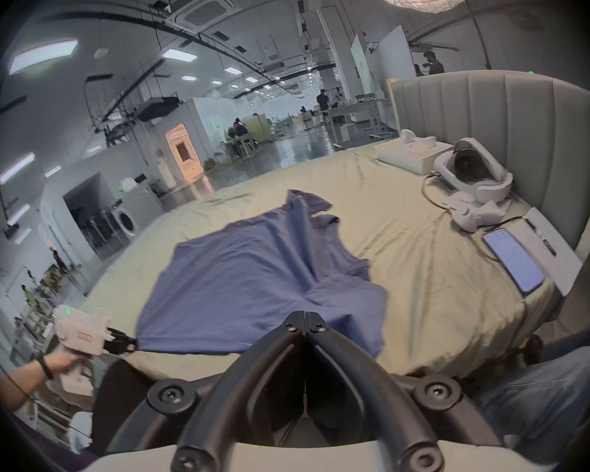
Need depth of the surface at (250, 68) from the camera. ~17.7 ft
So how far away from us is the surface at (373, 135) in this picture? ~10.2 ft
If I drew a straight line from the surface at (367, 124) to the surface at (447, 199), how long would it be? ~17.6 ft
Tell me the distance from the camera to the surface at (367, 124). ~14.9 ft
So how far away from us is the surface at (200, 199) in this picture? ~4.1 ft
